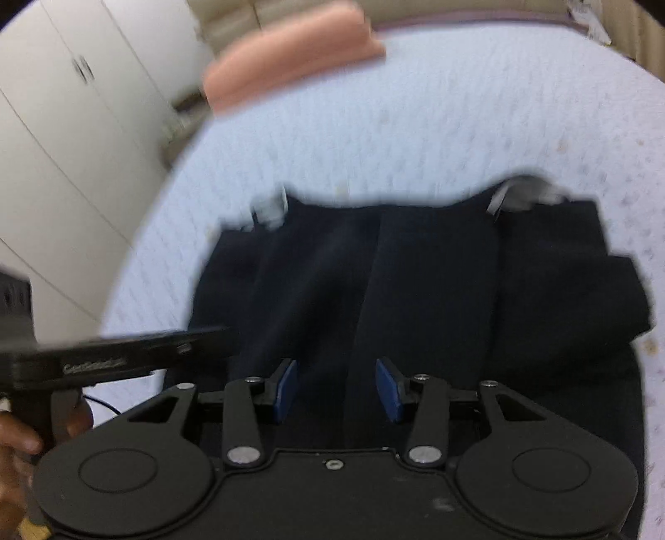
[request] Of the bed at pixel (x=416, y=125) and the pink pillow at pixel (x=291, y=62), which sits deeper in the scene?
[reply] the pink pillow
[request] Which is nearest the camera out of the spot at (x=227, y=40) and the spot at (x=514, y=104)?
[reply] the spot at (x=514, y=104)
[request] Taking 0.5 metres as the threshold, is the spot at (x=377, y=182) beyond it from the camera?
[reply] no
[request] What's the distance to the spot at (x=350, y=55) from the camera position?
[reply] 0.737 metres
